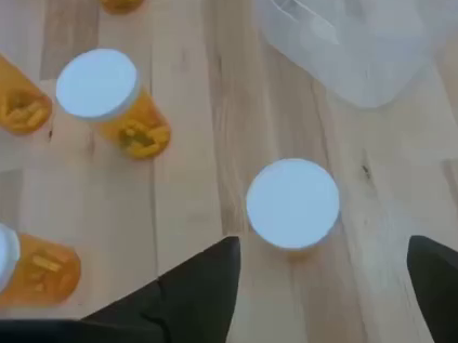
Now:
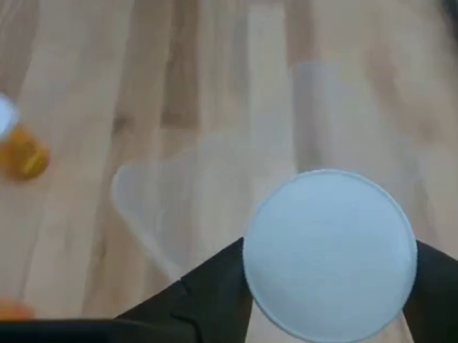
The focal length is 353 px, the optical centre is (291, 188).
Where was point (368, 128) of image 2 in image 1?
out of view
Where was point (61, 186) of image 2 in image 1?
[162, 11]
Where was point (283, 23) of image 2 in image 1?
out of view
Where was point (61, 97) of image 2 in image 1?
out of view
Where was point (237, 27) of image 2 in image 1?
out of view
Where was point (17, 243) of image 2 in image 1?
[136, 64]
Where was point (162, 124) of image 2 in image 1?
out of view
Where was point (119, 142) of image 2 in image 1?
out of view
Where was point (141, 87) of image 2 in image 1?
out of view
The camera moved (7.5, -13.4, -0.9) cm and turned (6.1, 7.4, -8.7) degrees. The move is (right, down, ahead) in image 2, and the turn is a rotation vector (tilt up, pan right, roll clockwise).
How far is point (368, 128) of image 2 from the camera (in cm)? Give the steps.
Match in image 1: out of view, so can't triangulate
Depth ≈ 37.7 cm
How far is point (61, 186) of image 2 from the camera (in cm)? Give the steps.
Match in image 1: (162, 11)
Lens distortion: small
Without the rotation = (162, 11) rotated by (-6.1, -7.4, 8.7) degrees = (142, 28)
Disparity in y = 28 - 186 = -158 px
Pixels from centre = 28 - 188 = -160 px
Depth = (focal length × move down - pixels from centre × move ahead) / disparity = (353 × (-13.4) - (-160) × (-0.9)) / (-158) = (-4730.2 - 144) / (-158) = -4874.2 / (-158) = 30.8 cm
